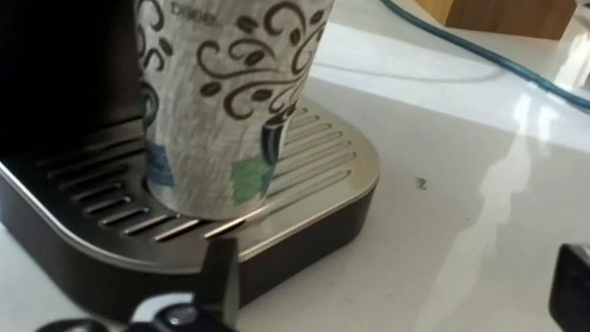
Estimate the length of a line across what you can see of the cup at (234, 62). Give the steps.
Physical size ≈ 7.0 cm
Opposite edges: (142, 73), (315, 54)
Apparent size = sqrt((315 - 142)^2 + (73 - 54)^2) = 174 px
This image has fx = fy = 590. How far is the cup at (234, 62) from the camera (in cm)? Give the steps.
Distance from the camera = focal length * physical size / apparent size = 590 * 7.0 / 174 = 23.7 cm
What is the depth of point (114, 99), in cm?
30.8
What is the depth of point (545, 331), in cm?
31.5
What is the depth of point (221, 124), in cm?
23.6
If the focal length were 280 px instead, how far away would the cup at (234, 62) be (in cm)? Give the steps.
Distance from the camera = focal length * physical size / apparent size = 280 * 7.0 / 174 = 11.3 cm
